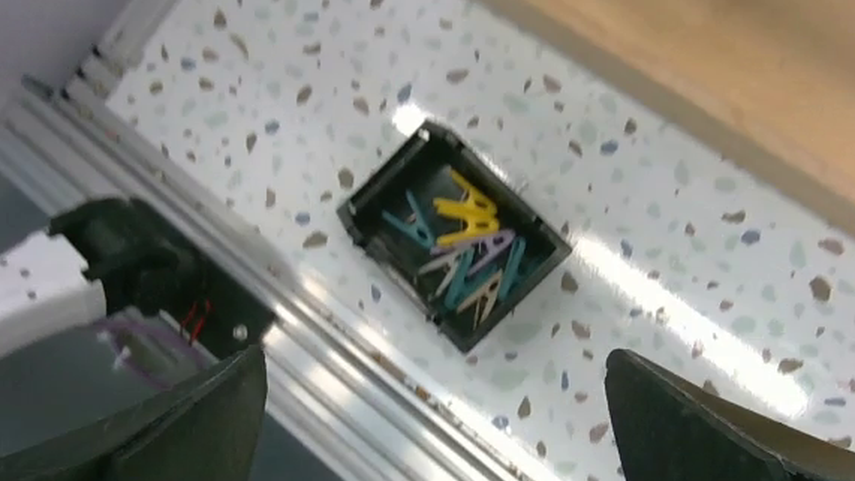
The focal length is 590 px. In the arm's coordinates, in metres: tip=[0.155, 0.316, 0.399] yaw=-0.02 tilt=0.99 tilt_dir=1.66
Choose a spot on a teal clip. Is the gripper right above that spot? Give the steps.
Teal clip: pixel (417, 228)
Going straight down, the gripper lands at: (511, 358)
Offset right in the image ≈ -0.083 m
Offset up in the image ≈ 0.117 m
Image right, in the arm's axes = (cos(yaw), sin(yaw)) = (cos(-0.02), sin(-0.02)) = (1.000, -0.020)
Image up, in the arm's axes = (-sin(yaw), cos(yaw)) = (0.020, 1.000)
Move = offset right × image right + offset up × image up = -0.083 × (1.000, -0.020) + 0.117 × (0.020, 1.000) = (-0.081, 0.119) m
New position = tip + move = (0.155, 0.316) + (-0.081, 0.119) = (0.074, 0.435) m
Distance to move = √((-0.081)² + 0.119²) = 0.144 m
Lined up (within 0.02 m)? 0.144 ≥ 0.02, so no
